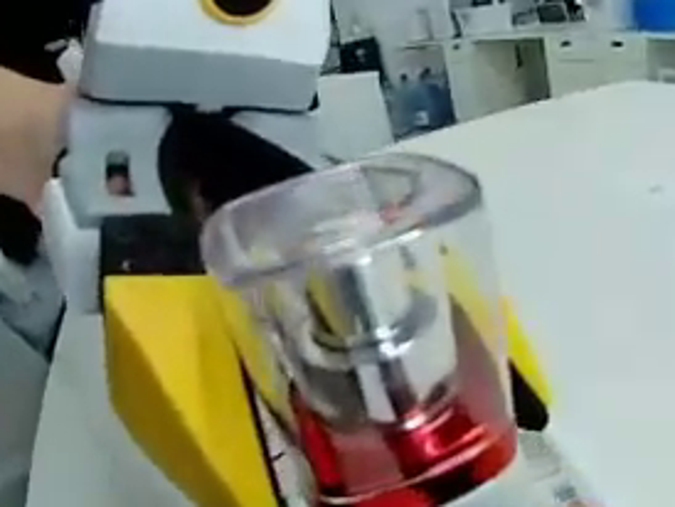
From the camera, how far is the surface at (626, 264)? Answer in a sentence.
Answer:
The camera is 33.5 cm from the surface at (626, 264).
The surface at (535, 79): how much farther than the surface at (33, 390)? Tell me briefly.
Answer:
330.3 cm behind.
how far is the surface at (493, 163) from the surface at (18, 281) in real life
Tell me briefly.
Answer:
Roughly 71.5 cm.
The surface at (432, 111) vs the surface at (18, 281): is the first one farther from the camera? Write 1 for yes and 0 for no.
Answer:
1
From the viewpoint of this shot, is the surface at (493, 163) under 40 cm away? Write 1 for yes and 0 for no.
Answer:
0
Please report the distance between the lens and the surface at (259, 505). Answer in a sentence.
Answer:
It's about 7.5 cm away.
